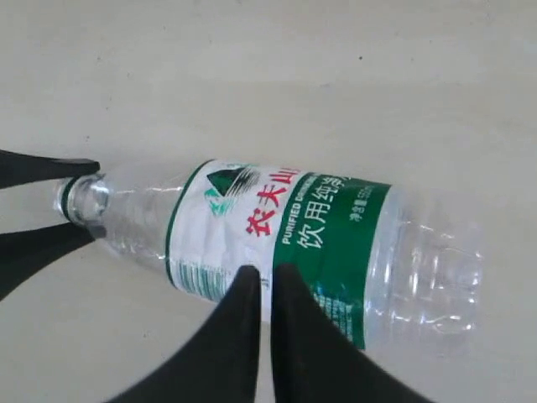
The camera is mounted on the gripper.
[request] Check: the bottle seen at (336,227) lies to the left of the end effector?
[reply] no
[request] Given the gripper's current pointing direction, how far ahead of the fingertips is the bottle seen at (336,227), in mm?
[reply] 35 millimetres
